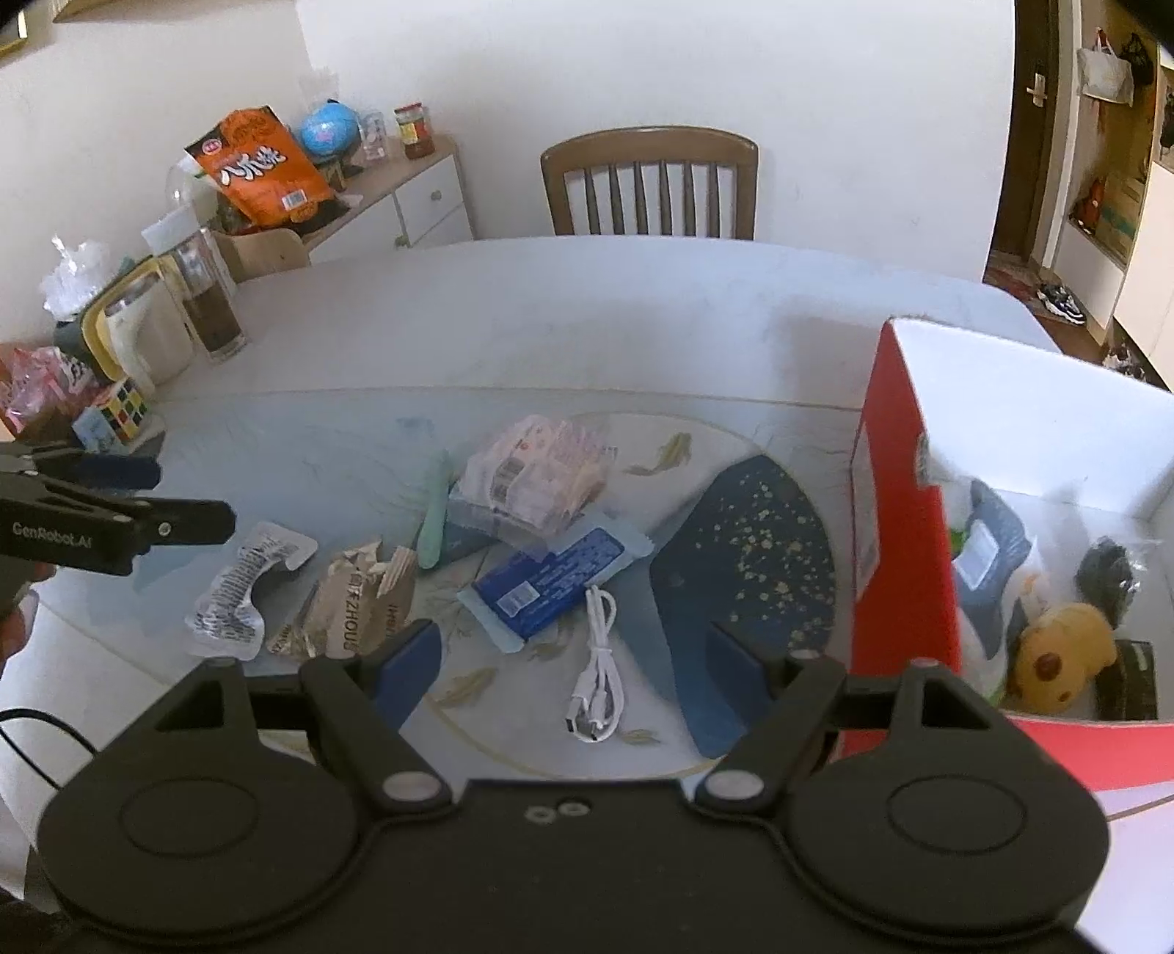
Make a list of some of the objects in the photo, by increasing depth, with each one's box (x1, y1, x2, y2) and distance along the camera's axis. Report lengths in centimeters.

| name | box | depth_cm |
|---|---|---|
| white USB cable | [566, 586, 625, 743] | 23.7 |
| beige foil snack package | [267, 541, 418, 661] | 24.8 |
| blue snack package | [457, 506, 654, 653] | 27.2 |
| white plastic packet | [185, 522, 317, 661] | 28.8 |
| white plastic packet | [448, 415, 614, 547] | 29.0 |
| mint green plastic utensil | [417, 451, 451, 569] | 31.9 |
| clear bottle | [142, 205, 247, 363] | 43.4 |
| orange snack bag | [186, 106, 345, 234] | 59.9 |
| clear bottle | [165, 153, 219, 225] | 64.7 |
| wooden chair | [213, 229, 310, 283] | 71.6 |
| wooden chair | [541, 126, 759, 240] | 95.1 |
| clear plastic package | [360, 111, 389, 164] | 105.1 |

